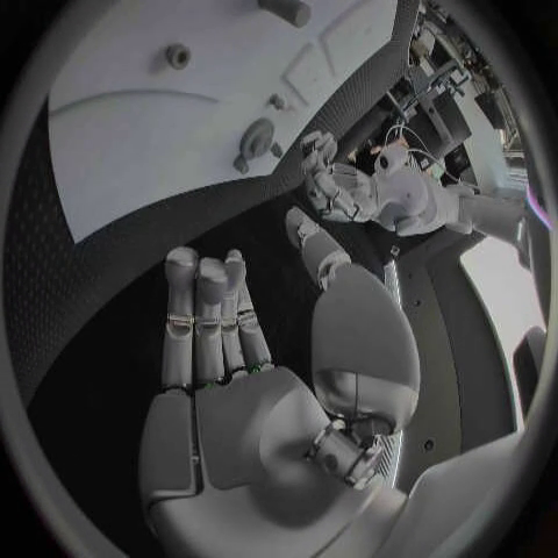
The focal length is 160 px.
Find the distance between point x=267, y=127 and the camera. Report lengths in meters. 0.184m
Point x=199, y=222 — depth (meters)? 0.289m
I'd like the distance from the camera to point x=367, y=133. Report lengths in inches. 39.1in
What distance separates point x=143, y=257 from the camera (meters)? 0.203m
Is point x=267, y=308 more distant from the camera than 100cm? no
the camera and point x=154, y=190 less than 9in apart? yes
